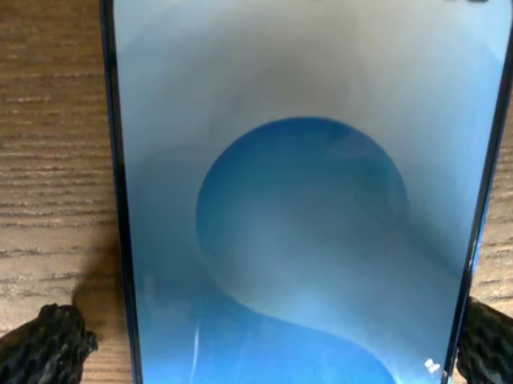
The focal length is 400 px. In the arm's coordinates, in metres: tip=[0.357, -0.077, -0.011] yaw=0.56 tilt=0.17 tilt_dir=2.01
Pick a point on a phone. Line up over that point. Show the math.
Phone: pixel (307, 78)
Where the gripper would land: (270, 326)
Offset right in the image: about 0.006 m
Offset up in the image: about 0.057 m
Image right, in the arm's axes = (cos(yaw), sin(yaw)) = (cos(0.56), sin(0.56)) = (0.847, 0.531)
Image up, in the arm's axes = (-sin(yaw), cos(yaw)) = (-0.531, 0.847)
Move = offset right * image right + offset up * image up = 0.006 * (0.847, 0.531) + 0.057 * (-0.531, 0.847) = (-0.025, 0.051) m
New position = tip + move = (0.357, -0.077) + (-0.025, 0.051) = (0.332, -0.026) m
Distance to move = sqrt((-0.025)^2 + 0.051^2) = 0.057 m
Lined up to begin with (within 0.02 m)? 0.057 >= 0.02, so no
